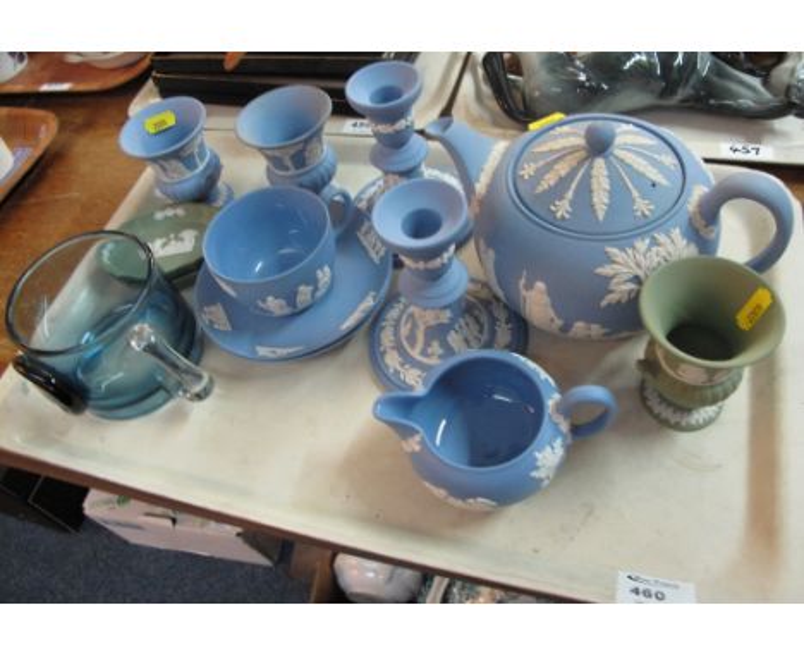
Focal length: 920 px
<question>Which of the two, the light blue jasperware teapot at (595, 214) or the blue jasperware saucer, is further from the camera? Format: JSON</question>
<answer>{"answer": "blue jasperware saucer"}</answer>
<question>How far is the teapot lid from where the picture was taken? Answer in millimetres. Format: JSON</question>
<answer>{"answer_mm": 507}</answer>
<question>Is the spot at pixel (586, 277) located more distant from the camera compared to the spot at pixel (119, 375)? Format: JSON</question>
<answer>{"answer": false}</answer>
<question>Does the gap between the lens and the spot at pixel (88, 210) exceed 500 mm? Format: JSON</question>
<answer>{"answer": true}</answer>
